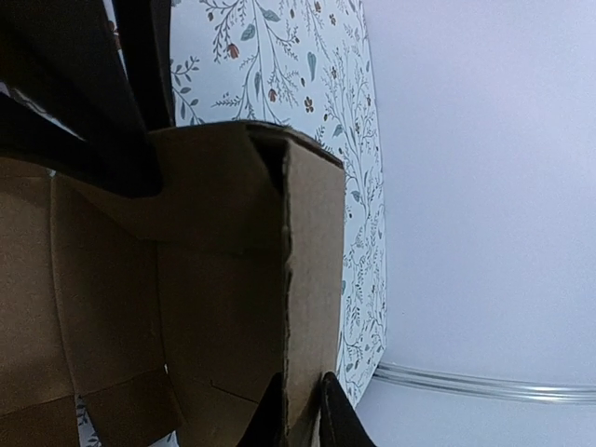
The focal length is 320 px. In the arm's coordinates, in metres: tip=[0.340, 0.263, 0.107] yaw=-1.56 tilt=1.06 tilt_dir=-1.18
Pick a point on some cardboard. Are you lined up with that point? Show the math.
Cardboard: pixel (209, 278)
Spot straight below the gripper: (139, 318)
Error right in the picture ~ 0.017 m
Error up in the picture ~ 0.024 m
Picture right, in the arm's axes = (cos(yaw), sin(yaw)) = (cos(-1.56), sin(-1.56)) = (0.011, -1.000)
Picture up, in the arm's axes = (-sin(yaw), cos(yaw)) = (1.000, 0.011)
Move = error right * picture right + error up * picture up = 0.017 * (0.011, -1.000) + 0.024 * (1.000, 0.011) = (0.024, -0.017) m
Target = tip + move = (0.340, 0.263) + (0.024, -0.017) = (0.364, 0.246) m
Distance to move = sqrt(0.024**2 + (-0.017)**2) = 0.029 m
Lined up (within 0.02 m)? 0.029 >= 0.02, so no
